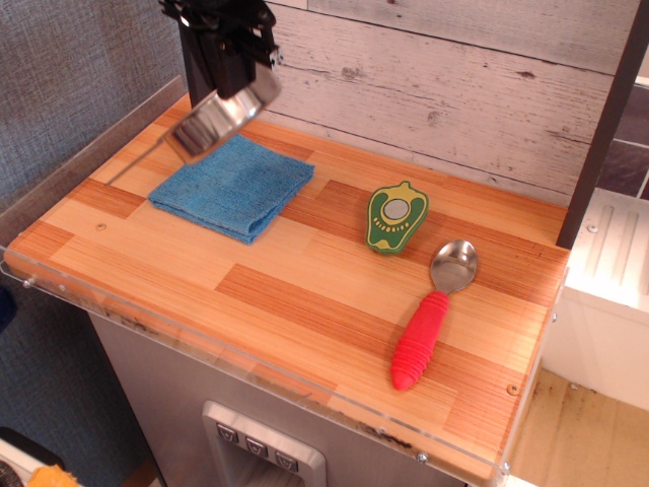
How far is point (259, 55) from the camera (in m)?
0.344
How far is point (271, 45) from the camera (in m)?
0.337
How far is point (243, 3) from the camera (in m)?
0.337
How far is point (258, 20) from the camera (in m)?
0.327
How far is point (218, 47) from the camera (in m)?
0.350
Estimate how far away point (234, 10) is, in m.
0.334
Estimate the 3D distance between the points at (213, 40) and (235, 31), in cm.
1.4
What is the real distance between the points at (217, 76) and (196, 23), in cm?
4.0
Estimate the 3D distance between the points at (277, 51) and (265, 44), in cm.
0.8
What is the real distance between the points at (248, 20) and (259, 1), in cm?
1.7
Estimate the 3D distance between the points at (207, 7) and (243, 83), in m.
0.062
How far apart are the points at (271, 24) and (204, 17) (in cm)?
6.2
